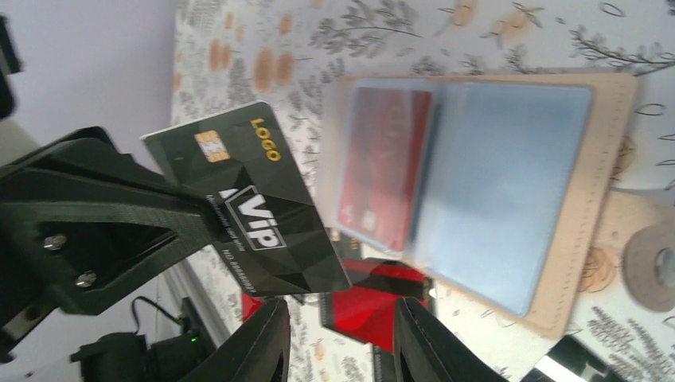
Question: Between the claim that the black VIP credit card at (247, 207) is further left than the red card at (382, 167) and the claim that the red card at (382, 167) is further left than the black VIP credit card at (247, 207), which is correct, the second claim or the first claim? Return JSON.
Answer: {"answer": "the first claim"}

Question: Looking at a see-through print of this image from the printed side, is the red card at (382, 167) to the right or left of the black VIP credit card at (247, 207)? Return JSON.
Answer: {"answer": "right"}

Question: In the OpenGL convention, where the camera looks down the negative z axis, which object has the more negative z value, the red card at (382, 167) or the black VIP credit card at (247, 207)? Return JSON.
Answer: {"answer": "the red card"}

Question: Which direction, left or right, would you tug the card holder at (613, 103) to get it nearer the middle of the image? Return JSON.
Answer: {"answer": "left"}

